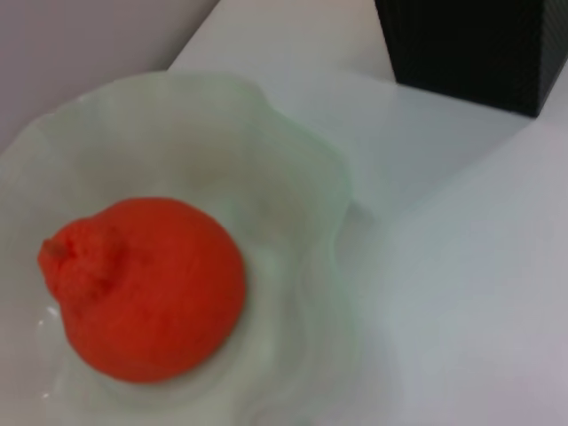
spatial distance the pale fruit plate @ (293, 177) to the orange @ (146, 286) (centimetres): 7.8
sensor-to-pale fruit plate @ (293, 177) distance (centimetres): 24.0
distance from camera to the orange @ (146, 286) (centimetres): 21.3
d(the spot at pixel (159, 272), the spot at pixel (225, 194)) (centimetres): 7.6
the spot at pixel (453, 135) depth from viewpoint (centimetres): 26.1
range to the spot at pixel (159, 272) (centimetres): 21.6
